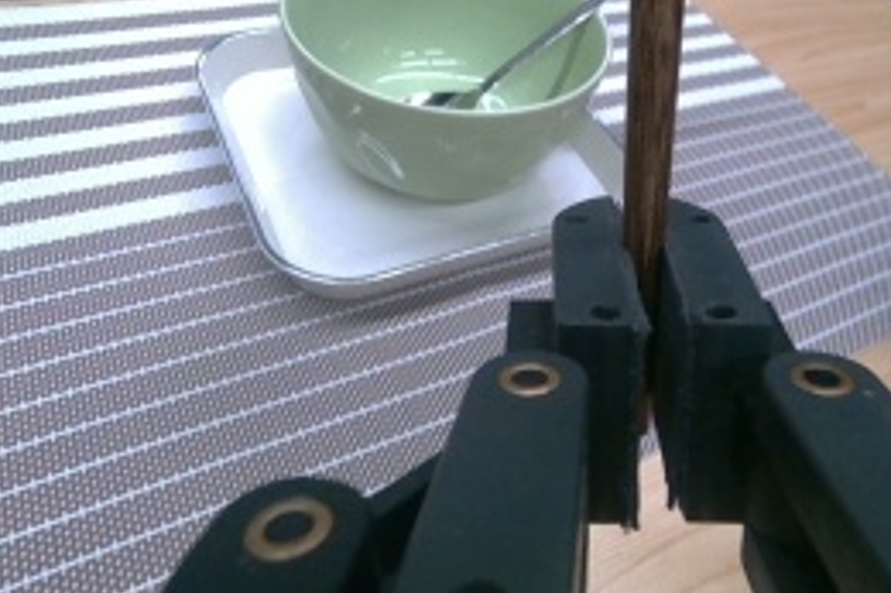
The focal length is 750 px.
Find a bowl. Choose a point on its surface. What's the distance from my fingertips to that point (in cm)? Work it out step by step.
Where the fingertips would meet: at (619, 268), depth: about 11.4 cm
Bowl: at (406, 8), depth: about 31.7 cm
Forward = object depth - fingertip depth = 31.7 - 11.4 = 20.3 cm
Right of the fingertips: about -7.4 cm
Down from the fingertips: about -9.7 cm
Distance = sqrt(forward^2 + right^2 + down^2) = sqrt(20.3^2 + (-7.4)^2 + (-9.7)^2) = 23.7 cm
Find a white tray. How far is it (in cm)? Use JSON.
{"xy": [361, 241], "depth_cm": 27.5}
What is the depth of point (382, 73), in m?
0.318
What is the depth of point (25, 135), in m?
0.281
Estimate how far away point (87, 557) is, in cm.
18.8
